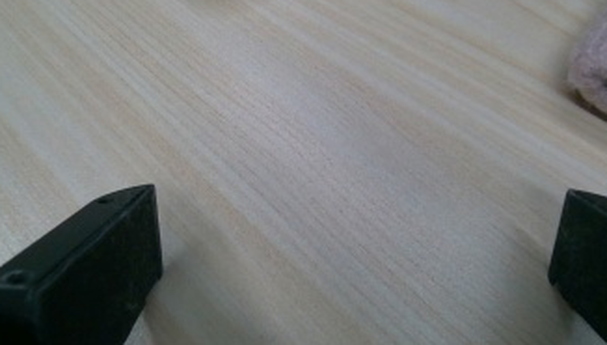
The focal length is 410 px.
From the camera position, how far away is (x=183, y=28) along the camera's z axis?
13.5cm

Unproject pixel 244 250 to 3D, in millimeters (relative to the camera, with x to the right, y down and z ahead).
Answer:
(-15, 20, 101)

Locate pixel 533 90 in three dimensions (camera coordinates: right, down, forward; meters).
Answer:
(0.070, -0.025, 0.121)

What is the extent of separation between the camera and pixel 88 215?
0.071 m

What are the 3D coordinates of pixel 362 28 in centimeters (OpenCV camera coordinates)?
(2.0, -4.7, 13.3)

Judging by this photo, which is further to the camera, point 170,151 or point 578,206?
point 170,151

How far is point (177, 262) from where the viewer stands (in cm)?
10.0

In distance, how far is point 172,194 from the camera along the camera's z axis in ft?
0.356

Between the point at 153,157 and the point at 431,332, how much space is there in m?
0.085

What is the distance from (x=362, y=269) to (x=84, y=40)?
0.115 meters

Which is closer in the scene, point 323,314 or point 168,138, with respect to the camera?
point 323,314

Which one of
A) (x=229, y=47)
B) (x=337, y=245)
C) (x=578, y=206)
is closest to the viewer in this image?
(x=578, y=206)

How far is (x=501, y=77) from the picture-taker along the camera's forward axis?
0.123 metres

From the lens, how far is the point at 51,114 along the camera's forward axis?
0.121 metres

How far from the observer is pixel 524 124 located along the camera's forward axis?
116 millimetres

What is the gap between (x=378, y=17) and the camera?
13.5 cm

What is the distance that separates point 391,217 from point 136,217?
6.1 cm

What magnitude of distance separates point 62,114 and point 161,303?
0.216 ft

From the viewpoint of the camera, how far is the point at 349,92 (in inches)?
4.80

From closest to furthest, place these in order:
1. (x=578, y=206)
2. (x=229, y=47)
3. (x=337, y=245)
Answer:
(x=578, y=206) → (x=337, y=245) → (x=229, y=47)

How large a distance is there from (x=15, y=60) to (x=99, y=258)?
0.101m
